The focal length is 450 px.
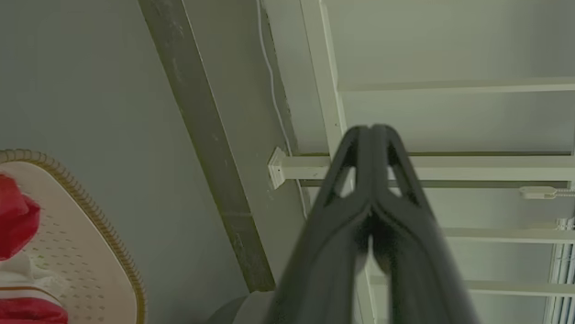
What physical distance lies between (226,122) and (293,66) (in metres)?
0.33

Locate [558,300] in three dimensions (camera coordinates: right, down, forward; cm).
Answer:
(70.6, 36.7, 110.2)

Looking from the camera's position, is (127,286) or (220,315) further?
(220,315)

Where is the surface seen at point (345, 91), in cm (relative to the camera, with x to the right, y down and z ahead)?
(11.5, -14.2, 87.3)

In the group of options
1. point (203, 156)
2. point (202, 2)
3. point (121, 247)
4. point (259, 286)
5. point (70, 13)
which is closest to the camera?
point (121, 247)

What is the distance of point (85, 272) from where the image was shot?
528mm

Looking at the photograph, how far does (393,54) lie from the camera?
995 mm

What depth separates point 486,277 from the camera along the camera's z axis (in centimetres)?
117.2

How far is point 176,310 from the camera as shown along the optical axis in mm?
835

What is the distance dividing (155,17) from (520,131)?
809mm

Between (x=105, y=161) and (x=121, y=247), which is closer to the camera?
(x=121, y=247)

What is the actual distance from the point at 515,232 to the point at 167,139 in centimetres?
79.8

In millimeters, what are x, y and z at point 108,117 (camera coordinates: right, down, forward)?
(-253, -65, 669)

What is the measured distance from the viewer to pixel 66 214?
46.7 cm

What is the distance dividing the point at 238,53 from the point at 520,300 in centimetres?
97.2

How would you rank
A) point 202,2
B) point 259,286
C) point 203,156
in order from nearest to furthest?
1. point 202,2
2. point 203,156
3. point 259,286

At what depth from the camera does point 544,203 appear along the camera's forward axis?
1.02 meters

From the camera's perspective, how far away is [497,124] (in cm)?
97.9

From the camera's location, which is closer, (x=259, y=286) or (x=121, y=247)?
(x=121, y=247)

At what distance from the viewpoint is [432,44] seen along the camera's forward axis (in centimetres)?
95.2

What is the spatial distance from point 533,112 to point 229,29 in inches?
27.05

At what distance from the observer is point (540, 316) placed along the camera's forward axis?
1.17 m

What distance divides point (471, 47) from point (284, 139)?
1.624 feet
